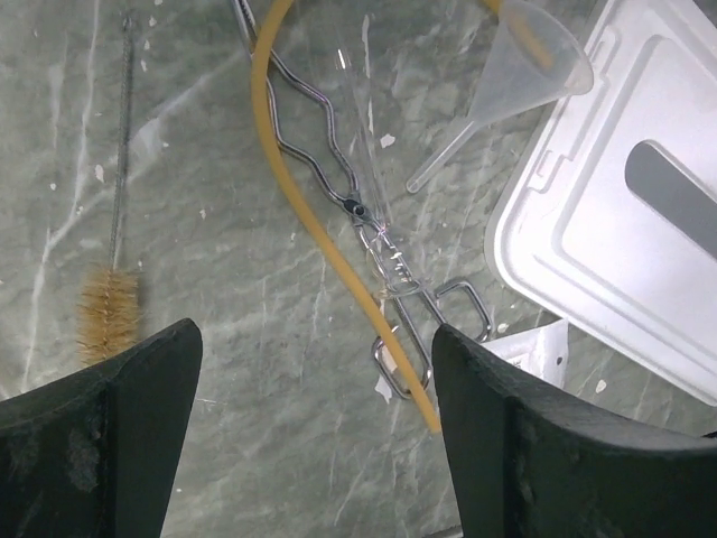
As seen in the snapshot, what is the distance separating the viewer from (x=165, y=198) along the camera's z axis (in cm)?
22.5

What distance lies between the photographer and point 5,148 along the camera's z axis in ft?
0.646

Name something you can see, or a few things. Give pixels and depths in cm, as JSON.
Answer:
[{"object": "amber tubing", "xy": [309, 213], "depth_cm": 25.2}, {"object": "table", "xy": [197, 168], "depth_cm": 22.9}]

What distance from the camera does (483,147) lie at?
28.8cm

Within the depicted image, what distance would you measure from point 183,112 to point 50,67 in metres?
0.056

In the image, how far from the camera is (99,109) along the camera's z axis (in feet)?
0.683

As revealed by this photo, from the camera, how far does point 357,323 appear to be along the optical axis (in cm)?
27.5

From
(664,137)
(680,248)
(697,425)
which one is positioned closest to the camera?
(664,137)

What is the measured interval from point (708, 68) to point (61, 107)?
38.7 cm

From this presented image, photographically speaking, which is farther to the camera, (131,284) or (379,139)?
(379,139)

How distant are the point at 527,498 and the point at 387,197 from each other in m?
0.207

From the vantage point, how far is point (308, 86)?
0.240 metres

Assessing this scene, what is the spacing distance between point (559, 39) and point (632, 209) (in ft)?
0.384

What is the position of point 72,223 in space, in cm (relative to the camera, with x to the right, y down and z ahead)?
(-12.9, -2.0, 21.1)

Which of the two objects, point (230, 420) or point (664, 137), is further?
point (664, 137)

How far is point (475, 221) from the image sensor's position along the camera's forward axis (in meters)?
0.294

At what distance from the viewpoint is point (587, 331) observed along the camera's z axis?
331 mm

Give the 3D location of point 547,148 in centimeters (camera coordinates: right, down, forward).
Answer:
(11.1, -7.1, 29.1)
